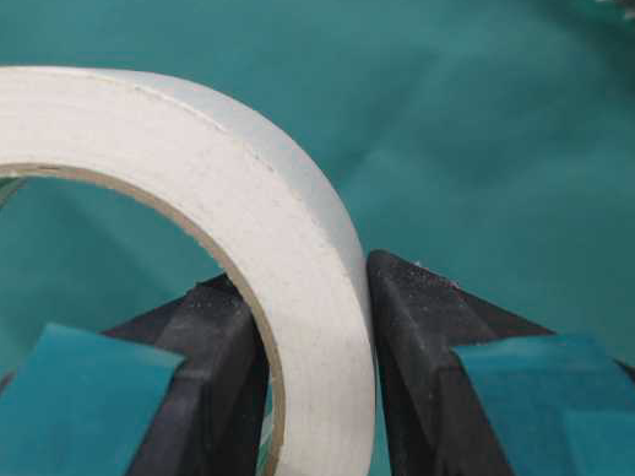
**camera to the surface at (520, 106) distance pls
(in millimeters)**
318

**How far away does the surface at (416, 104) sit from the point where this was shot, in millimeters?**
333

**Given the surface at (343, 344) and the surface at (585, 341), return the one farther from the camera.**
surface at (343, 344)

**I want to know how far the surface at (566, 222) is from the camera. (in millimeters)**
309

